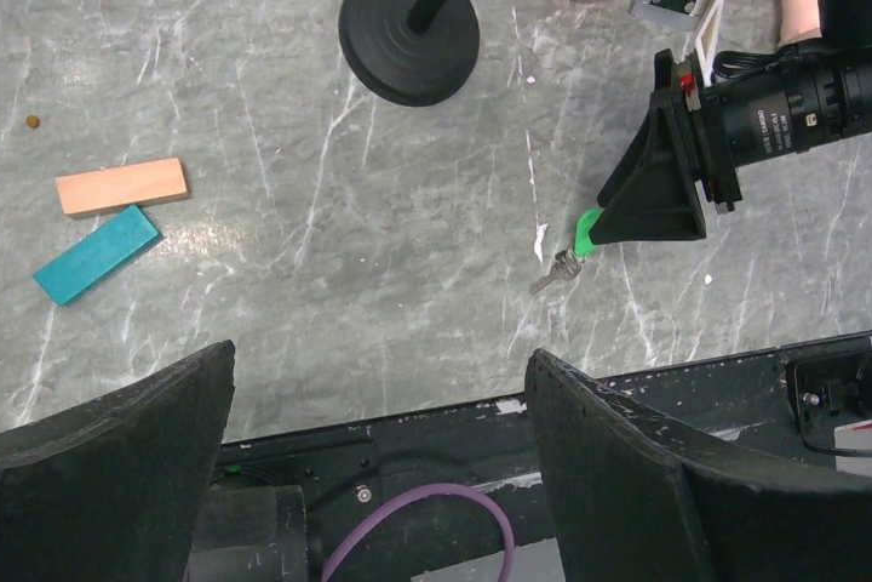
- Horizontally in the photo, is the path from the wooden block at pixel (149, 182) to the key to the right or to the left?
- right
- Based on this photo, does the end effector appear left of the teal block at pixel (124, 237)?
- nope
- Quick check: if the gripper pushes 50 cm straight ahead, do the fingertips stop short of the key?
- nope
